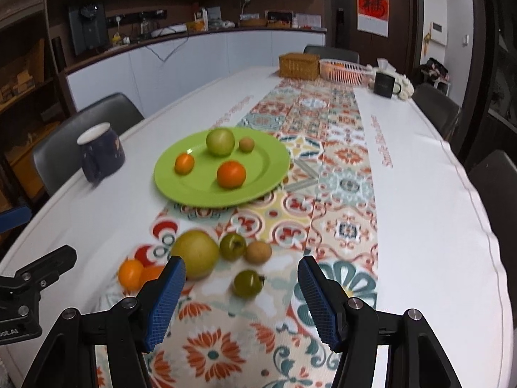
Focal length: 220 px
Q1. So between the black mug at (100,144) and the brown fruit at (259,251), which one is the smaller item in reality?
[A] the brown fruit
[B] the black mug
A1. A

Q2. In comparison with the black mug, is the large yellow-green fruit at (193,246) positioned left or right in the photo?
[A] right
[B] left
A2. A

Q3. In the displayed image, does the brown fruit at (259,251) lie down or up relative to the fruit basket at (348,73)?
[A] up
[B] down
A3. B

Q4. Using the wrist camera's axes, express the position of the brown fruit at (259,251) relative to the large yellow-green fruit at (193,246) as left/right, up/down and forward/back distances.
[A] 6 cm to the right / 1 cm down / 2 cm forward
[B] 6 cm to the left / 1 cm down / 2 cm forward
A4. A

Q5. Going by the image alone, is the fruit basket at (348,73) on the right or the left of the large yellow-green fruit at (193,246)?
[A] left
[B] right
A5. B

